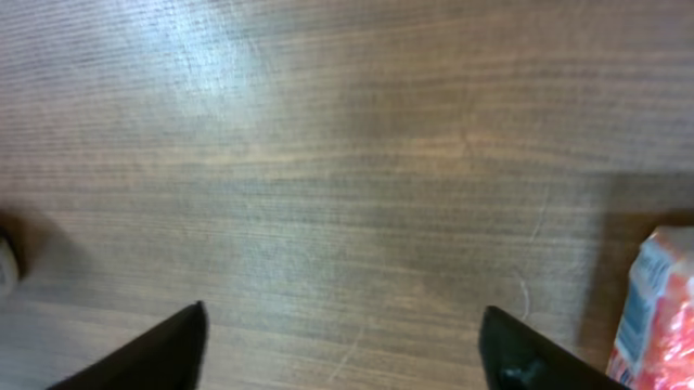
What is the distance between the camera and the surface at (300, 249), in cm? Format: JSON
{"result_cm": 15.3}
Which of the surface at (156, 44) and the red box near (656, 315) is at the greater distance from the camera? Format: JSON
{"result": "surface at (156, 44)"}
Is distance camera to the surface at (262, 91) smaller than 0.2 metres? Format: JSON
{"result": true}
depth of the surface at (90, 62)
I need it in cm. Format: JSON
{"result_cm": 14.5}
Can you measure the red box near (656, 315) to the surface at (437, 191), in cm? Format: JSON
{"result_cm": 7.4}
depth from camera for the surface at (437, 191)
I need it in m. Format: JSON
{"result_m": 0.128}
